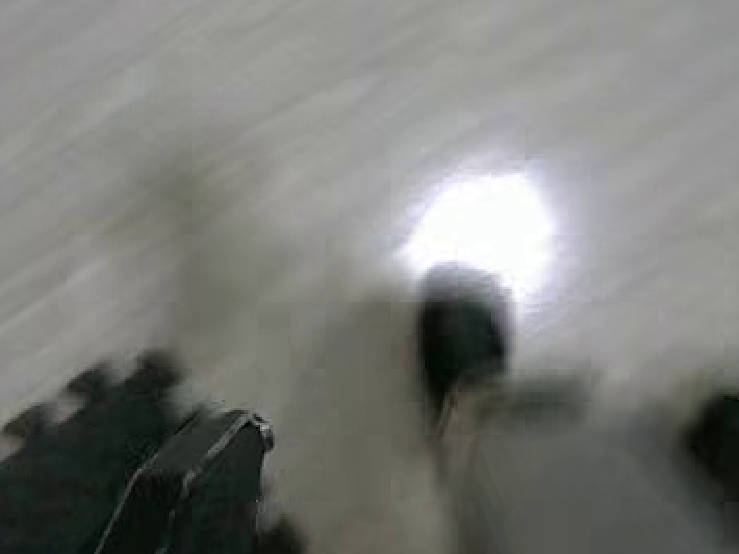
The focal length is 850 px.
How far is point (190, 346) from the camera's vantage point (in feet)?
2.15

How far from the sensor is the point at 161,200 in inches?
25.47

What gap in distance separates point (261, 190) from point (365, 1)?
156 mm

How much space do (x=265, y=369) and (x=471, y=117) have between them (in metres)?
0.24

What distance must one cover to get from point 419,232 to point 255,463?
1.757 ft

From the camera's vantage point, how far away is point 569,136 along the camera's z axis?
62.6 cm

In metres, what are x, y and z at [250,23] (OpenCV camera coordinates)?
(-0.083, -0.181, 0.636)

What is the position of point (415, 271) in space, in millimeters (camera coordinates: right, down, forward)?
(35, -4, 643)

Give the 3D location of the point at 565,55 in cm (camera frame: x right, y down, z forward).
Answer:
(14.3, -16.2, 62.0)

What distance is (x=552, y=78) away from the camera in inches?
24.48

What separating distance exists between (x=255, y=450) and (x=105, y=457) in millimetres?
593

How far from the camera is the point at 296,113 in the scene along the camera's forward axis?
63.8cm

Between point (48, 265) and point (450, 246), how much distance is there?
0.29 m

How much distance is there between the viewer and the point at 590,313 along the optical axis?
2.091 feet

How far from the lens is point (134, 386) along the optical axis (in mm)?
656

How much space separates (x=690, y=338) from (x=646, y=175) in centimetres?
13.0

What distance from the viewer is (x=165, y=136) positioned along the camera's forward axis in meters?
0.64

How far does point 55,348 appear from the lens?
2.159 feet
